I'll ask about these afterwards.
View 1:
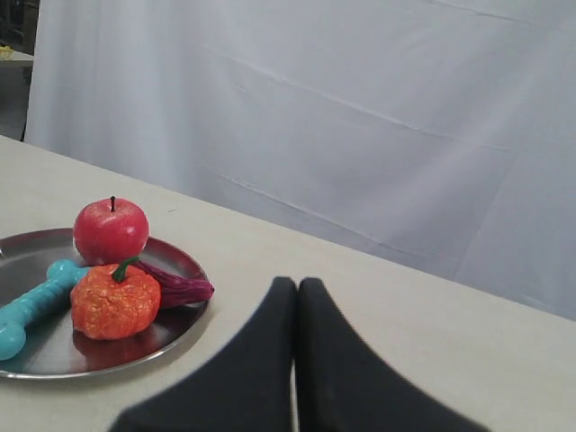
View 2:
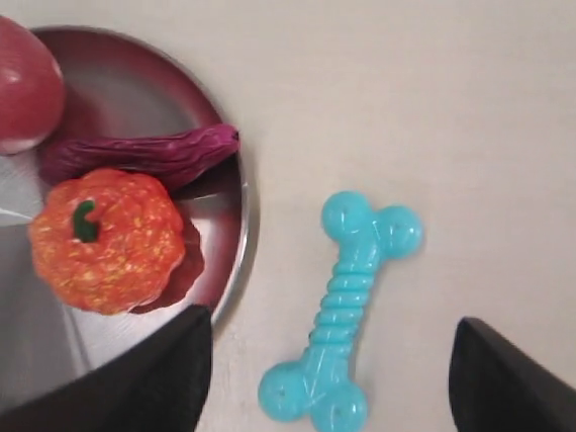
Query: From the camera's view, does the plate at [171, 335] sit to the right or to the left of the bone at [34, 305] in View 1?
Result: right
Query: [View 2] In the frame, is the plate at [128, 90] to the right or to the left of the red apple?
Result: right
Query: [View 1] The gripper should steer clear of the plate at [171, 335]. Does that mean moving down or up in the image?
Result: up
